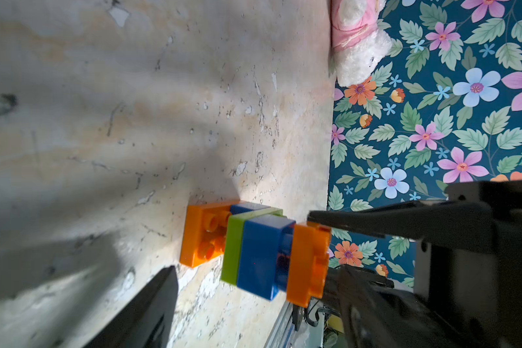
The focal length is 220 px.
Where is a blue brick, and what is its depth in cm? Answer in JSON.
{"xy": [268, 230], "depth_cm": 10.7}
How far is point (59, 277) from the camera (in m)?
0.076
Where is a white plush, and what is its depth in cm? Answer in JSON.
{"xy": [357, 59], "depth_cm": 48.4}
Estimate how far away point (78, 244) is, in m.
0.080
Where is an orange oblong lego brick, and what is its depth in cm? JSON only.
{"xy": [311, 234], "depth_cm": 10.2}
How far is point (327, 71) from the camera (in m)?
0.499
